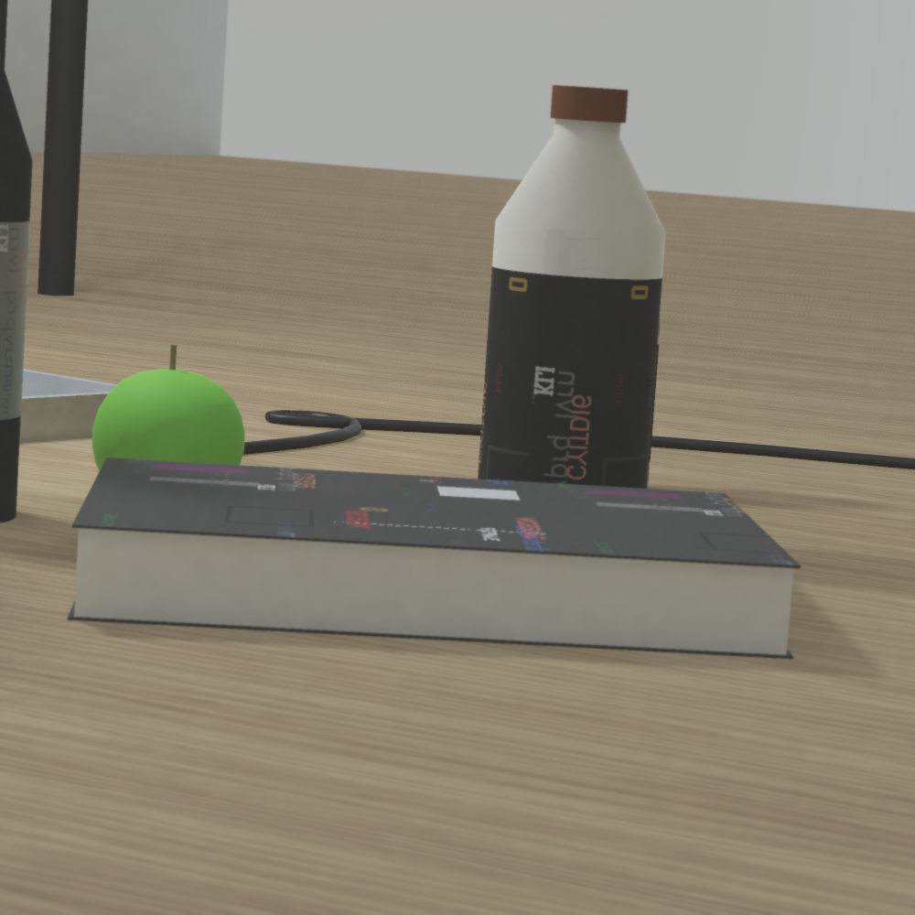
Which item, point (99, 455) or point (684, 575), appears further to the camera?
point (99, 455)

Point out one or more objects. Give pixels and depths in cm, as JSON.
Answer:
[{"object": "book", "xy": [429, 559], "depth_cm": 88.2}]

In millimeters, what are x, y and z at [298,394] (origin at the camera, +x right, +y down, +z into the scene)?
(-90, -35, 1556)

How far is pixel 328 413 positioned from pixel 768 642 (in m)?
0.57

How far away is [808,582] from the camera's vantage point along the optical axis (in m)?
1.04

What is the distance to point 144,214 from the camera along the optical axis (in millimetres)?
3434

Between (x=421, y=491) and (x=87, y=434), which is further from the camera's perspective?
(x=87, y=434)

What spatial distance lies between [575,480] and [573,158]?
125 millimetres

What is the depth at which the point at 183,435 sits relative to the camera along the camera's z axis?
1082 mm

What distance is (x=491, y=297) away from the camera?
3.571 feet

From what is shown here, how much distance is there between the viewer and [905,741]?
2.572 feet

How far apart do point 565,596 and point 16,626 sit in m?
0.17

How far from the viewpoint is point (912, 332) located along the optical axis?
2332 millimetres

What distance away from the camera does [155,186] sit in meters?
4.33

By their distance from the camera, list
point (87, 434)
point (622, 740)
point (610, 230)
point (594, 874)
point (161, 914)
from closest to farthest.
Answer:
1. point (161, 914)
2. point (594, 874)
3. point (622, 740)
4. point (610, 230)
5. point (87, 434)

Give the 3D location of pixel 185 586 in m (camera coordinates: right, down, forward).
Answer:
(-0.087, 0.041, 0.879)

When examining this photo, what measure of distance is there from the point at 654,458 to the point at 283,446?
0.636ft

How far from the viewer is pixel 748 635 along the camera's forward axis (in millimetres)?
891
